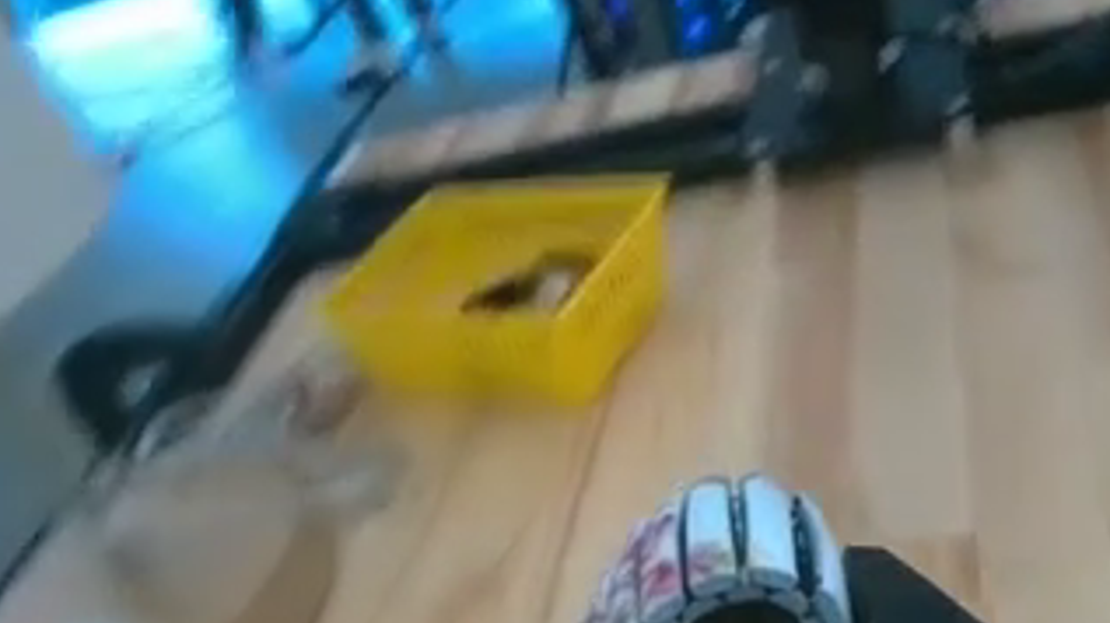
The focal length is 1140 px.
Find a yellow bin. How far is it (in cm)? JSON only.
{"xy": [474, 236], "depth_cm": 62.0}
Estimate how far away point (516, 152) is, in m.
0.748
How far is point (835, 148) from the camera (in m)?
0.625
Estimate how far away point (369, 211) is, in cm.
74.6
